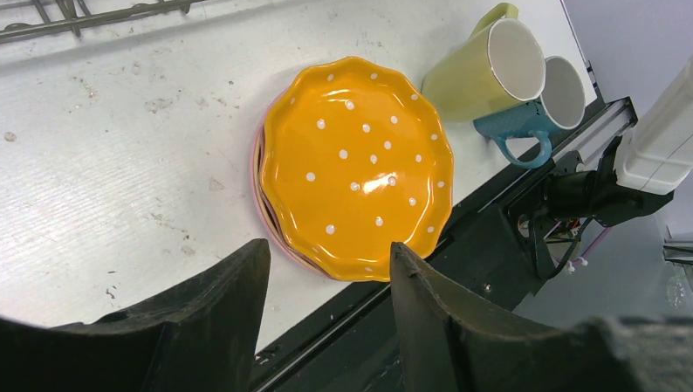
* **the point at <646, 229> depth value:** 0.68 m
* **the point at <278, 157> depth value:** 0.30 m
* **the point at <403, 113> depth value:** 0.37 m
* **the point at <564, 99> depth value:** 0.43 m
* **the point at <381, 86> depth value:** 0.36 m
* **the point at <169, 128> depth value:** 0.31 m
